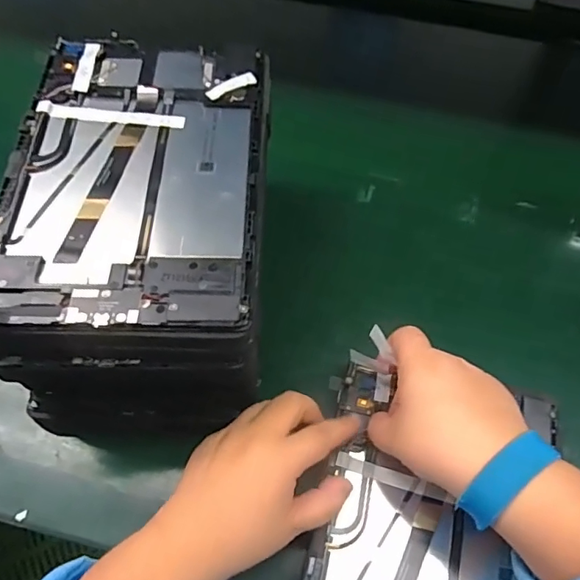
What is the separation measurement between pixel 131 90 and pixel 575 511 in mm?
369

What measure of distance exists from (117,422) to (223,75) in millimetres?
257

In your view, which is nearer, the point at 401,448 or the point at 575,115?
the point at 401,448

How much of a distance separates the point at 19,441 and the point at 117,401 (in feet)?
0.311

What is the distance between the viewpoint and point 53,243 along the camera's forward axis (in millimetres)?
297

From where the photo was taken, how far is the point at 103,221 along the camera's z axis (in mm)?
303

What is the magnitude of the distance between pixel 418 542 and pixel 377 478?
46mm

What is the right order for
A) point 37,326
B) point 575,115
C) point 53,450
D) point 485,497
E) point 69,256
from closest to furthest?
point 485,497 → point 37,326 → point 69,256 → point 53,450 → point 575,115

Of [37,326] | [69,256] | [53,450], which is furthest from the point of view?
[53,450]

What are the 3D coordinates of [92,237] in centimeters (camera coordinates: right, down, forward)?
(-11.1, -2.6, 29.7)

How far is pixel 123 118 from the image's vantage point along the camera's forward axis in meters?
0.357

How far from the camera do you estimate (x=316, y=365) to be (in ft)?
1.306

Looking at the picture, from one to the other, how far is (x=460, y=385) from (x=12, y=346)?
0.805 feet

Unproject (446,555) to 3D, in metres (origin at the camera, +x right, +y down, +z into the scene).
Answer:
(0.096, 0.164, 0.287)

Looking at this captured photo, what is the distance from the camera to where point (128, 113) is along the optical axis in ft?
1.179

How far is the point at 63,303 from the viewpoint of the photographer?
26.8 centimetres

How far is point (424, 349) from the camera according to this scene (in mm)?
299

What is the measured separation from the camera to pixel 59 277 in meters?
0.281

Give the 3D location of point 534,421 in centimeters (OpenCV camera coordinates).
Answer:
(16.8, 9.3, 33.4)

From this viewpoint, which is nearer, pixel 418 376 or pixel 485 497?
pixel 485 497

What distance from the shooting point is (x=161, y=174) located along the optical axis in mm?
329

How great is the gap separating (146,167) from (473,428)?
246 millimetres

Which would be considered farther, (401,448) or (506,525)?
(401,448)
